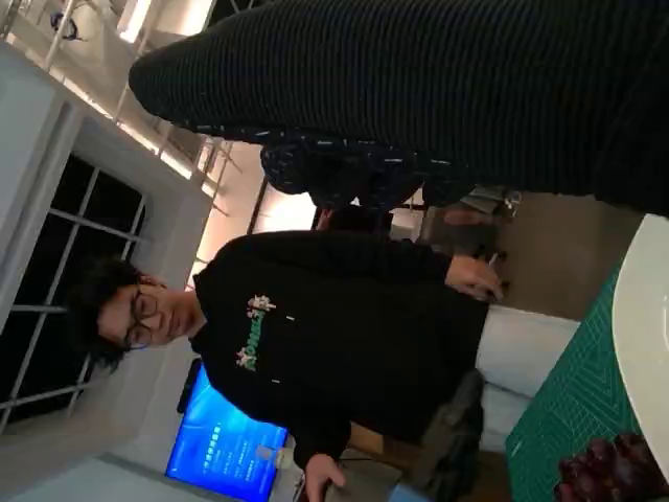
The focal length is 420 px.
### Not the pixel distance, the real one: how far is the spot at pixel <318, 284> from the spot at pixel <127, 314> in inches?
13.6

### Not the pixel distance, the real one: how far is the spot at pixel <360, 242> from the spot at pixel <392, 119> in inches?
29.1

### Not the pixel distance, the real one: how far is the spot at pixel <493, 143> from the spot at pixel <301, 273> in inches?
29.0

